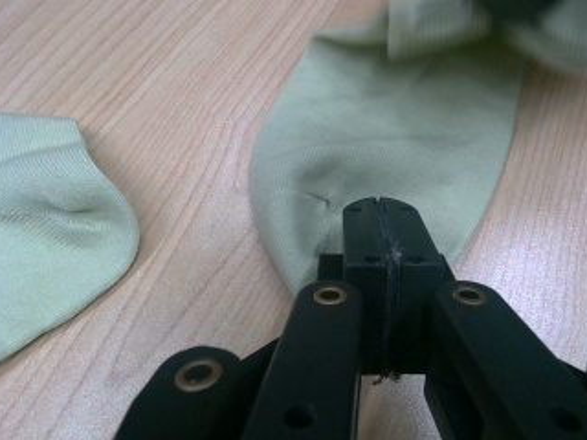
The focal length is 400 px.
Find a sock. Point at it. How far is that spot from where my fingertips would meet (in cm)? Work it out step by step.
Where the fingertips would meet: pixel (373, 246), depth: about 11.4 cm
Sock: pixel (391, 120), depth: about 11.9 cm
Ahead = object depth - fingertip depth = 11.9 - 11.4 = 0.5 cm
Right of the fingertips: about 0.6 cm
Down from the fingertips: about -3.8 cm
Total distance = sqrt(ahead^2 + right^2 + down^2) = sqrt(0.5^2 + 0.6^2 + (-3.8)^2) = 3.9 cm
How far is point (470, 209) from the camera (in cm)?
11.9
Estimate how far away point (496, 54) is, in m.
0.144
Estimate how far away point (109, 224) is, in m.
0.113
